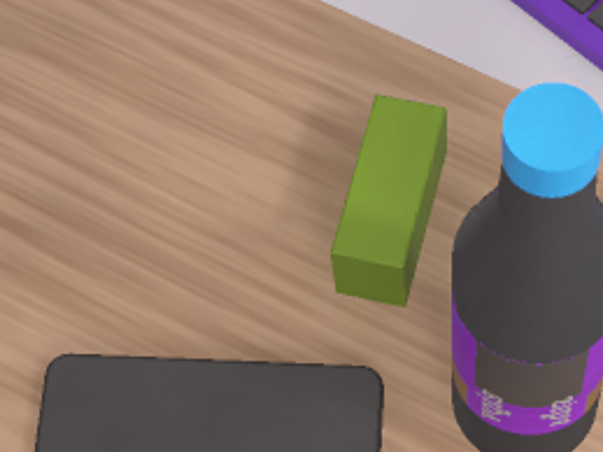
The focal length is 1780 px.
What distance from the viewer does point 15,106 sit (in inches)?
32.11

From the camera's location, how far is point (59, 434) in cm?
73.5

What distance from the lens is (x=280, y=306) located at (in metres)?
0.762

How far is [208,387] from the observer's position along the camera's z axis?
0.739 meters
